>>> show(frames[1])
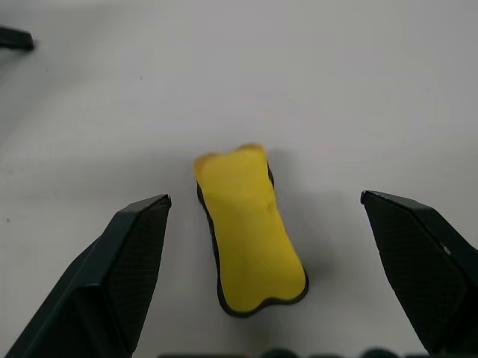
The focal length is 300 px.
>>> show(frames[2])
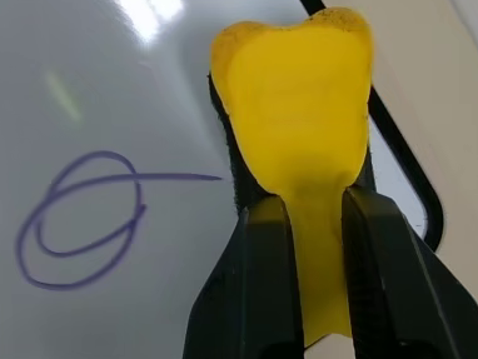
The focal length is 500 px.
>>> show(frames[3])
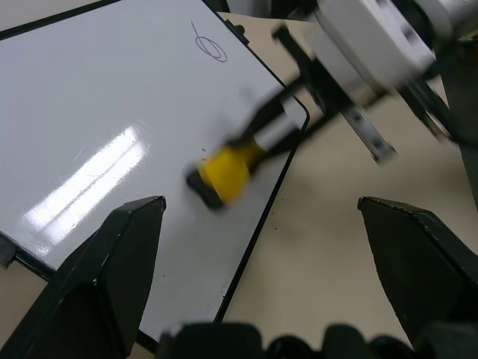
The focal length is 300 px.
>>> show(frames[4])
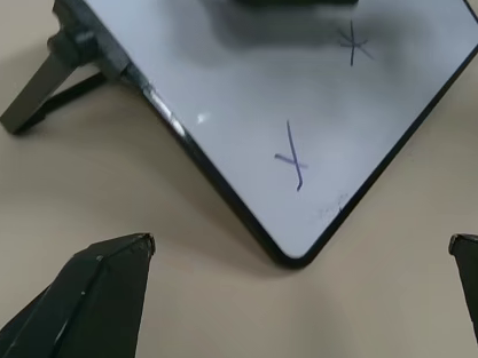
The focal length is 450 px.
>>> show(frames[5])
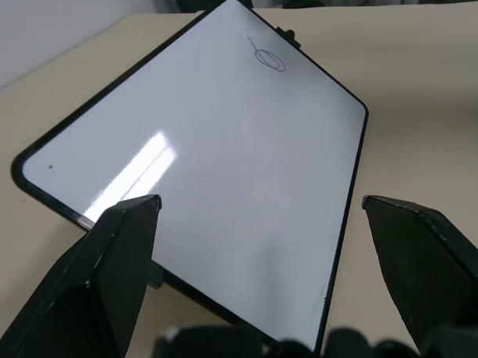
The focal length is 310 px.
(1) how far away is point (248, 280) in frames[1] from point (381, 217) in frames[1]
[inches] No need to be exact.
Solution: 2 inches
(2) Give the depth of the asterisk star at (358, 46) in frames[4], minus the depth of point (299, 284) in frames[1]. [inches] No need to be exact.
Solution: 5 inches
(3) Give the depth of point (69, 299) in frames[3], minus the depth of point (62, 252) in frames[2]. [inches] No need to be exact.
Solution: -3 inches
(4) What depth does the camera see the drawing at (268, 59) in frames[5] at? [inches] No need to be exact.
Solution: 11 inches
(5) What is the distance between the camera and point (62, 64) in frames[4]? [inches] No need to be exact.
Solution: 7 inches
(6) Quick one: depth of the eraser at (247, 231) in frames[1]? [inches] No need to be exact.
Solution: 4 inches
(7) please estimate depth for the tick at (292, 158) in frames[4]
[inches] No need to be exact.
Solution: 8 inches
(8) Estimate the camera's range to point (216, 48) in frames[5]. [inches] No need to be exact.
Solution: 10 inches
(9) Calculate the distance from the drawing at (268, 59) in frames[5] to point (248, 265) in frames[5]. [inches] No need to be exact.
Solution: 7 inches
